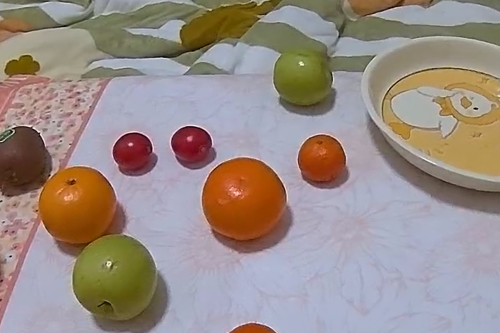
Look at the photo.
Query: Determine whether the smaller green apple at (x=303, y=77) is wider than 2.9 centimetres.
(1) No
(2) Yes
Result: (2) Yes
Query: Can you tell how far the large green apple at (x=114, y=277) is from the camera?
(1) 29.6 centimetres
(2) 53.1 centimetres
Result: (1) 29.6 centimetres
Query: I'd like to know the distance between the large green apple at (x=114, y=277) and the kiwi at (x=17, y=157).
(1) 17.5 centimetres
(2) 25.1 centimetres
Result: (1) 17.5 centimetres
